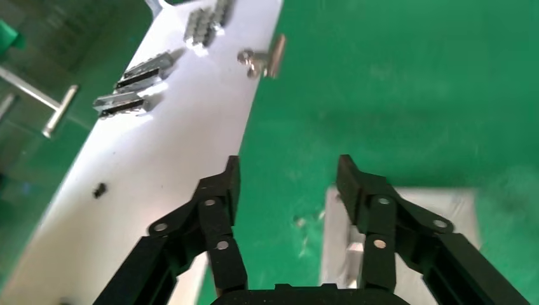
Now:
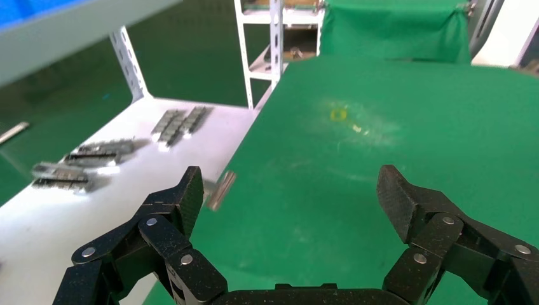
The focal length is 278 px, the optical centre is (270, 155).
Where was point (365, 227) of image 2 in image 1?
[455, 47]
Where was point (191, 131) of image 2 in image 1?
[222, 25]
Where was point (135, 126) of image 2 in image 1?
[166, 39]
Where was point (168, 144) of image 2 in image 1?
[204, 45]
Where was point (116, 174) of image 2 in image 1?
[166, 89]
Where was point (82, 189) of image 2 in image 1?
[142, 109]
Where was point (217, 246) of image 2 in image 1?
[287, 110]
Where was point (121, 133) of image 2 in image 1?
[156, 51]
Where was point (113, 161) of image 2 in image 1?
[158, 77]
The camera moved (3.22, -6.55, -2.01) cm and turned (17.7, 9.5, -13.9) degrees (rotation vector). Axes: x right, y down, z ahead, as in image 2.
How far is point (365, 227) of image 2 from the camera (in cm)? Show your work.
Match in image 1: (455, 47)
Lens distortion: small
Without the rotation = (455, 47) rotated by (-17.7, -9.5, 13.9) degrees = (396, 178)
Parallax in y = 178 - 227 = -49 px
Pixels from centre = 178 - 155 = 23 px
Depth = (focal length · move down - pixels from centre · move ahead) / parallax = (278 · (-6.55) - 23 · (-2.01)) / (-49) = (-1820.9 - (-46.23)) / (-49) = -1774.67 / (-49) = 36.2 cm
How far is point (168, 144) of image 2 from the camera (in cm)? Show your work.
Match in image 1: (204, 45)
Lens distortion: small
Without the rotation = (204, 45) rotated by (-17.7, -9.5, 13.9) degrees = (178, 115)
Parallax in y = 115 - 144 = -29 px
Pixels from centre = 115 - 155 = -40 px
Depth = (focal length · move down - pixels from centre · move ahead) / parallax = (278 · (-6.55) - (-40) · (-2.01)) / (-29) = (-1820.9 - 80.4) / (-29) = -1901.3 / (-29) = 65.6 cm
